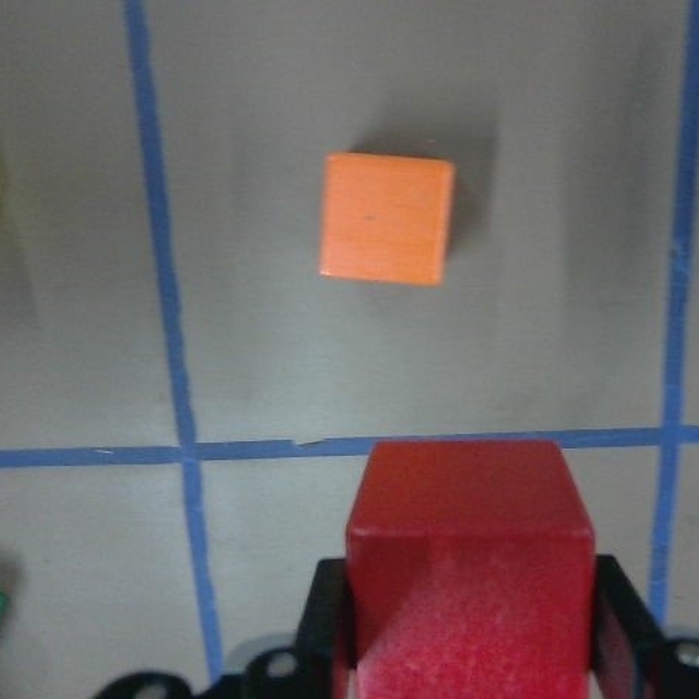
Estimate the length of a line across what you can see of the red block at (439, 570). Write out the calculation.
Real size ≈ 5.0 cm
Endpoints: (348, 570), (593, 570)
Size in the image = 593 - 348 = 245 px
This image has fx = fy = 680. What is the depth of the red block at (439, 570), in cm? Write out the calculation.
Depth = focal length · real size / size in the image = 680 · 5.0 / 245 = 13.9 cm
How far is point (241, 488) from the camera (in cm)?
35.5
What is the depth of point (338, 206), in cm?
26.6
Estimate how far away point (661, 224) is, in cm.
31.2
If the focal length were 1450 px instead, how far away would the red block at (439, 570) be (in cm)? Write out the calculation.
Depth = focal length · real size / size in the image = 1450 · 5.0 / 245 = 29.6 cm
